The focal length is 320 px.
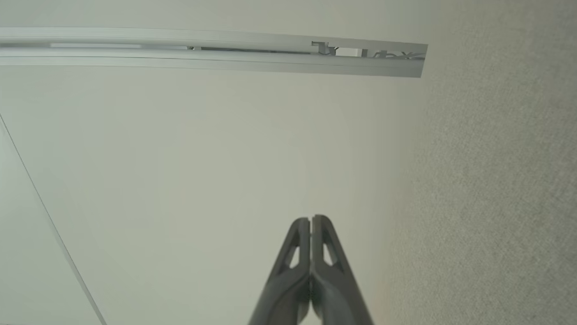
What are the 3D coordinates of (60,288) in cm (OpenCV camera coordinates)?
(-82.2, 45.5, 111.6)

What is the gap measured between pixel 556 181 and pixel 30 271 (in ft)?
4.719

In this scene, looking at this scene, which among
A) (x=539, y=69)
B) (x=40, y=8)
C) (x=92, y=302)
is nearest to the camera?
(x=539, y=69)

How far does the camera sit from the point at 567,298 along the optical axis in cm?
14.3

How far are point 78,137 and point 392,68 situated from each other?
2.626ft

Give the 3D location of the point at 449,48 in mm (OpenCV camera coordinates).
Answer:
(159, -113, 314)

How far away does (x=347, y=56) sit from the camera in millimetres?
712

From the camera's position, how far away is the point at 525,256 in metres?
0.175

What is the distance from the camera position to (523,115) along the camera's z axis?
189 mm

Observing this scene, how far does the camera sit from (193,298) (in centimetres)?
110.2

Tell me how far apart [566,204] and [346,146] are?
65.4 cm

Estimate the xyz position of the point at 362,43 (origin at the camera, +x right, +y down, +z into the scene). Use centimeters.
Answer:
(15.9, -25.5, 69.6)

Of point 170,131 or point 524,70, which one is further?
point 170,131

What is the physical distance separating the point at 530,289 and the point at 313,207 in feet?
2.370

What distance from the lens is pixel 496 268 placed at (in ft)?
0.658

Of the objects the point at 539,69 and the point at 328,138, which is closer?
the point at 539,69

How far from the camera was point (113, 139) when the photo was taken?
844mm

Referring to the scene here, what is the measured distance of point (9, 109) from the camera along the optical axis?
0.825 metres

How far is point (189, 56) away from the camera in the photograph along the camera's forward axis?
741 millimetres

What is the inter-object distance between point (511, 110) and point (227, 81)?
64.5 cm

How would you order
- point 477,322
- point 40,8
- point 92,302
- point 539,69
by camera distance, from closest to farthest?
point 539,69 → point 477,322 → point 40,8 → point 92,302

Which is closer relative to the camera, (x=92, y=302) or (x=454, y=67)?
(x=454, y=67)

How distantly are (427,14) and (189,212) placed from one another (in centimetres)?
78.3
